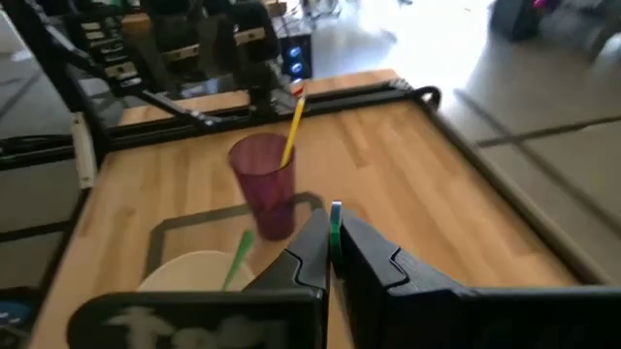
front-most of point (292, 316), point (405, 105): point (292, 316)
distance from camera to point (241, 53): 34.2 cm
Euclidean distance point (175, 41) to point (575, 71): 320.3 cm
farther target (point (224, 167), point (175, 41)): point (224, 167)
